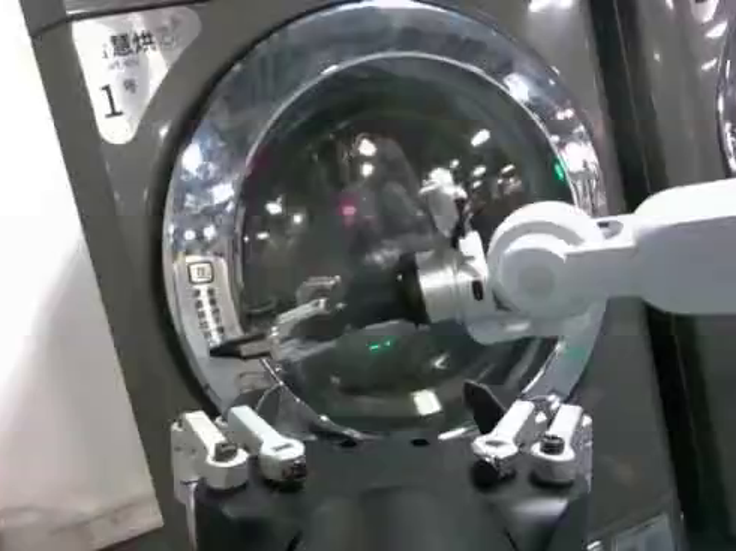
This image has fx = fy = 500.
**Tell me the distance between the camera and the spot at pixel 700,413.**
Roughly 0.741 meters

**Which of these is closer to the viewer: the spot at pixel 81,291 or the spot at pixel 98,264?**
The spot at pixel 98,264

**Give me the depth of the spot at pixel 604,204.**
Roughly 0.660 meters

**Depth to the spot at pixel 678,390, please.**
Roughly 0.748 meters

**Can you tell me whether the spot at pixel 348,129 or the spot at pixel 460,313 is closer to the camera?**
The spot at pixel 460,313

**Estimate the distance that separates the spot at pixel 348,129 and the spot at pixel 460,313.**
Roughly 0.261 meters

